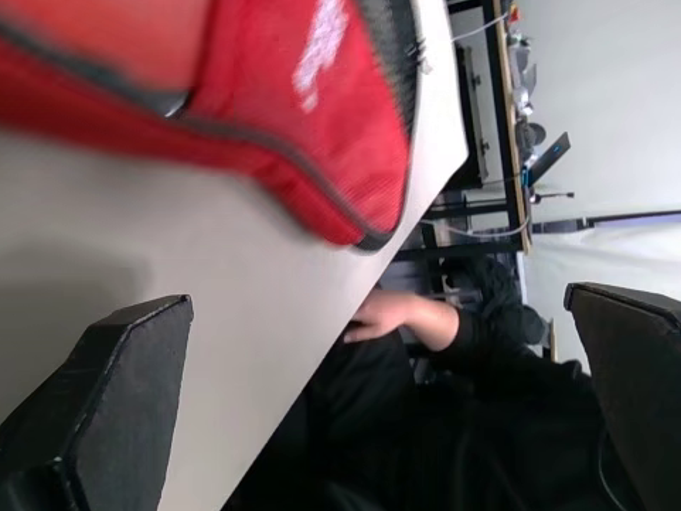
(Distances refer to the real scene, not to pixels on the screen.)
Question: Measure the straight-line distance from point (664, 402) to point (398, 412). Round it. Write numbers in words.
Answer: Eighty-five centimetres

Question: Measure the straight-line distance from point (620, 357) to point (123, 408). Round it. Write numbers in words.
Answer: Seven centimetres

Question: Measure the straight-line distance from point (670, 372) to point (347, 460). Round it. Write numbers in words.
Answer: Eighty-one centimetres

Question: From where the camera stands, is point (123, 408) or point (347, 460) closer?
Answer: Point (123, 408)

